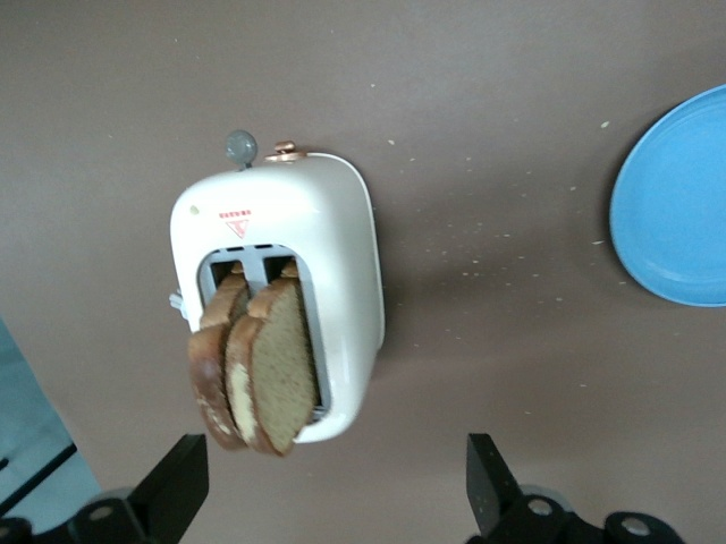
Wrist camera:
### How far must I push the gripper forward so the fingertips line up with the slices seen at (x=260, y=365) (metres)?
About 0.109 metres

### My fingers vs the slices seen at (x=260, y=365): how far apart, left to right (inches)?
Left 2.2 inches

